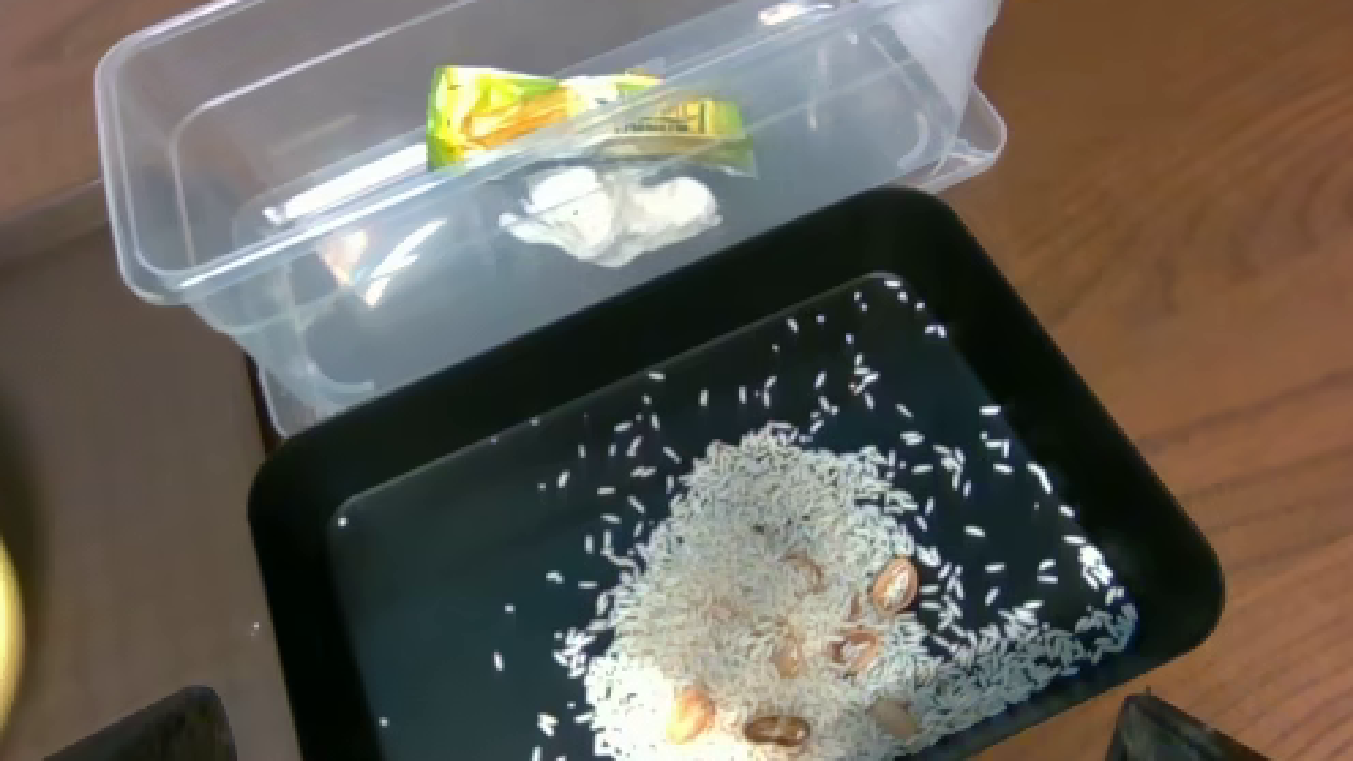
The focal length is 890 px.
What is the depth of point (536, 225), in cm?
33.0
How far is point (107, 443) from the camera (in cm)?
36.2
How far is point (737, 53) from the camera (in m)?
0.278
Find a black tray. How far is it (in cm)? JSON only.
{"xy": [396, 582], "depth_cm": 32.0}
